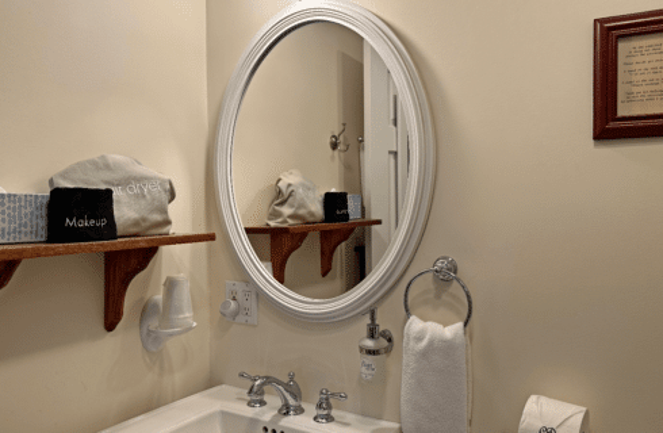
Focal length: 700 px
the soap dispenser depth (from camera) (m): 1.69
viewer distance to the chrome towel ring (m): 1.68
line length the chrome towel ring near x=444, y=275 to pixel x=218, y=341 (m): 0.76
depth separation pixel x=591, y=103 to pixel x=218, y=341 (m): 0.54
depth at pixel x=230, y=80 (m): 2.02
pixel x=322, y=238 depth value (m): 1.84
